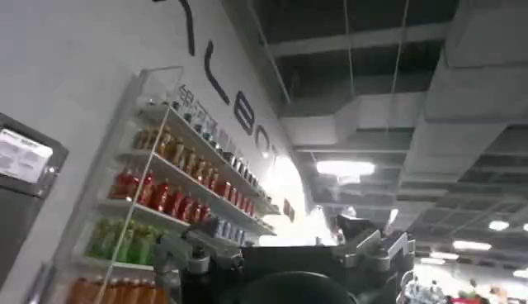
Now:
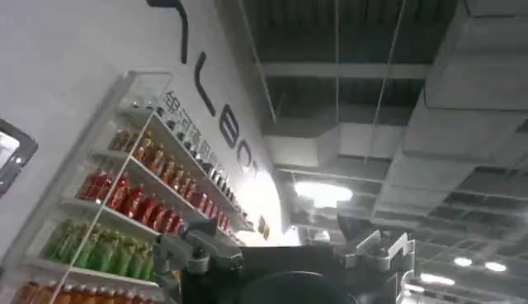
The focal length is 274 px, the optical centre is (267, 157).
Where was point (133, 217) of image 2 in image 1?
[163, 211]
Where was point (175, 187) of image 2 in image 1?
[199, 178]
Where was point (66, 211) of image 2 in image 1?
[101, 211]
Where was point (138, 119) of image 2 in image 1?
[155, 116]
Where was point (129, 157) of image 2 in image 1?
[152, 154]
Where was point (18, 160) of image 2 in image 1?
[53, 166]
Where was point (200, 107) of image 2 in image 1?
[213, 97]
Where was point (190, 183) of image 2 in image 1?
[212, 173]
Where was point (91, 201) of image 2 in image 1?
[123, 200]
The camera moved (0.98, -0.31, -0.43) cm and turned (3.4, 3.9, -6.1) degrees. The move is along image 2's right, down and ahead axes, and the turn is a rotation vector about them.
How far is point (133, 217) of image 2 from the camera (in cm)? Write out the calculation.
In image 1: (163, 211)
Lens distortion: small
Corrected for the turn = (163, 211) rotated by (-3.4, -3.9, 6.1) degrees = (133, 217)
Parallax in x = 133 - 133 = 0 px, too small to triangulate
Estimated depth ~ 176.1 cm
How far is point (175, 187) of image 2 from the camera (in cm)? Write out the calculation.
In image 1: (199, 178)
Lens distortion: small
Corrected for the turn = (199, 178) rotated by (-3.4, -3.9, 6.1) degrees = (176, 186)
Parallax in x = 176 - 175 = 1 px, too small to triangulate
Estimated depth ~ 209.9 cm
